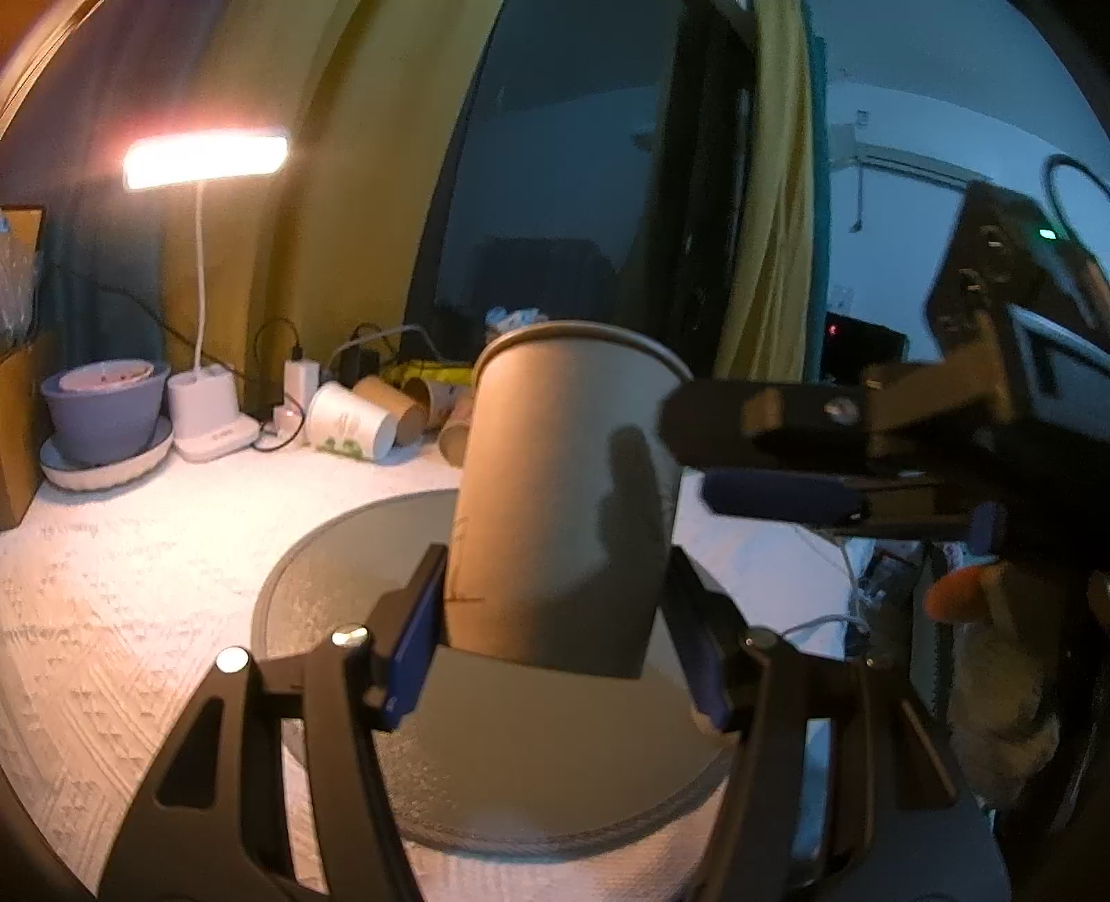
1. Would the desk lamp need a longer hook than the plain tan paper cup at x=564, y=515 to pull it in to the camera?
1. no
2. yes
2.
2. If the right half of the photo were blacked out, could you still see the desk lamp?
1. yes
2. no
1.
3. Suppose a robot drags the desk lamp a little to the left. Relative to the image, is that away from the centre or toward the centre?
1. toward the centre
2. away from the centre
2.
